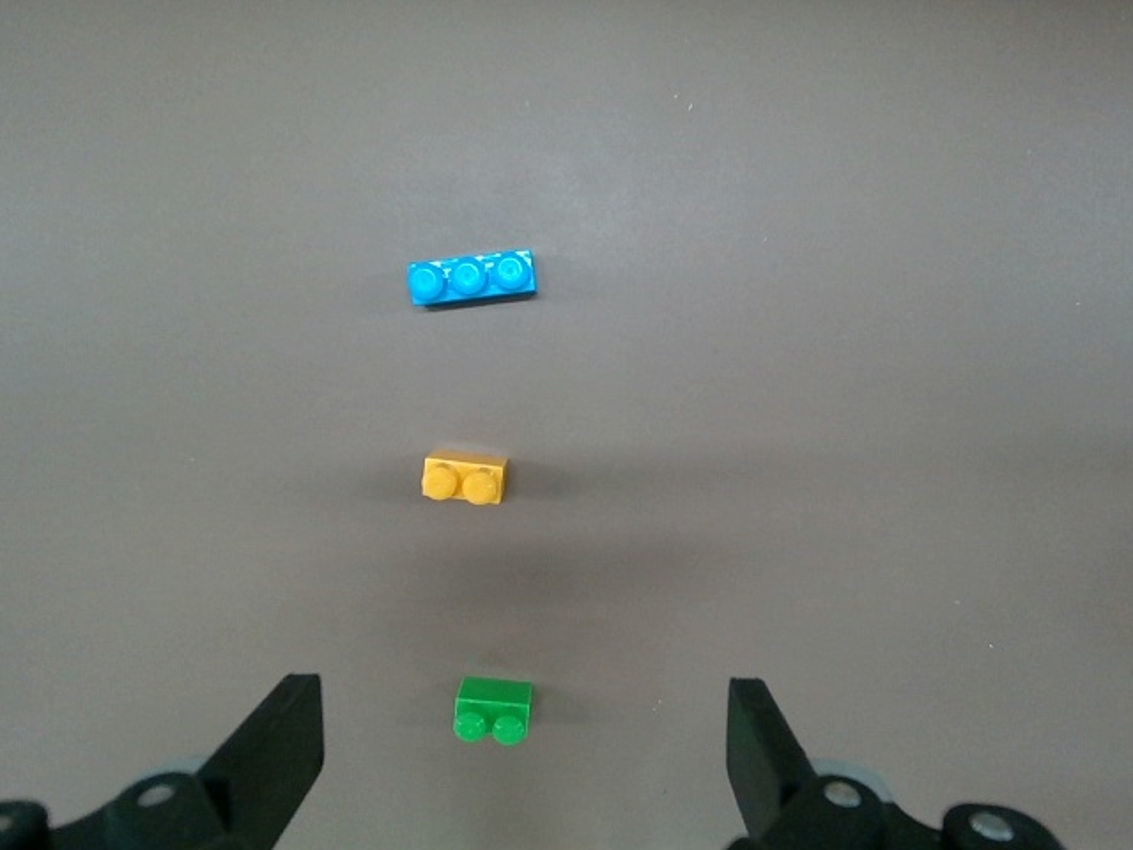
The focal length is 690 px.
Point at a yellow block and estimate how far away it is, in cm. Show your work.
Pixel: (466, 477)
Edges: (424, 473), (503, 482)
Size in the image = √((503 - 424)² + (482 - 473)²) = 80 px
Real size ≈ 6.2 cm
Distance = focal length · real size / size in the image = 690 · 6.2 / 80 = 53.5 cm
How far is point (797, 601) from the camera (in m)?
0.602
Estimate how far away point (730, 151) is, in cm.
54.0
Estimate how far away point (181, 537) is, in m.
0.586
